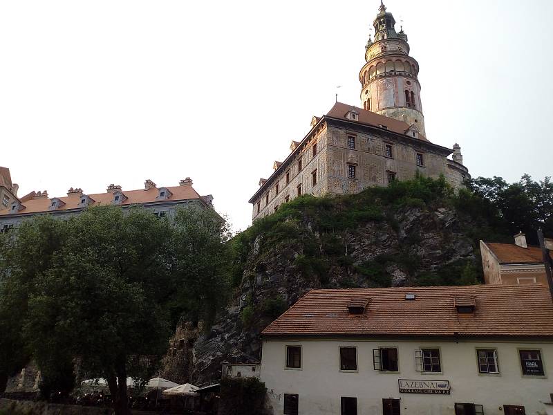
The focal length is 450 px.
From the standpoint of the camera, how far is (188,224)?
1070 inches

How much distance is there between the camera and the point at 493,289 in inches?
907

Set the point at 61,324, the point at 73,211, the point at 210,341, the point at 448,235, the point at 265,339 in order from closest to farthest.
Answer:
the point at 61,324, the point at 265,339, the point at 210,341, the point at 448,235, the point at 73,211

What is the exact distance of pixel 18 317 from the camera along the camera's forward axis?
23797 millimetres

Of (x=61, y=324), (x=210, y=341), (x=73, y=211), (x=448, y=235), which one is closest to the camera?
(x=61, y=324)

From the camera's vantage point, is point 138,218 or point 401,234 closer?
point 138,218

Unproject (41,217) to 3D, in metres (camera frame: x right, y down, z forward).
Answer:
(-13.60, 0.58, 26.33)

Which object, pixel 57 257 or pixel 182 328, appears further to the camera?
pixel 182 328

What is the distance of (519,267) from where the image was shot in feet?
97.7

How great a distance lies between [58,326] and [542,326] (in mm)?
21169

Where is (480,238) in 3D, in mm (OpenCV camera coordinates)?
(17068, 2628, 37969)

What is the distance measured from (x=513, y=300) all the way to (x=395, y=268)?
1330 cm

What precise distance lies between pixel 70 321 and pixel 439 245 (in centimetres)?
2826

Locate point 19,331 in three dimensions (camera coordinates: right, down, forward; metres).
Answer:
(-13.45, 6.50, 23.80)

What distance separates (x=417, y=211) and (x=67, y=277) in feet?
95.0

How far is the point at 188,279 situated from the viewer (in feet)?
82.2

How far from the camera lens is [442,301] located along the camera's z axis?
23.0 meters

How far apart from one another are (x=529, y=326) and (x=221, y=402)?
48.3ft

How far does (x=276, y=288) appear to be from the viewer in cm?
3142

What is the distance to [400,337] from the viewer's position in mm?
21188

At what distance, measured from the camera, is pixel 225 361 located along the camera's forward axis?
29312 millimetres

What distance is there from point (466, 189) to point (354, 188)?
1174 cm

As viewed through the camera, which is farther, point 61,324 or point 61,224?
point 61,224
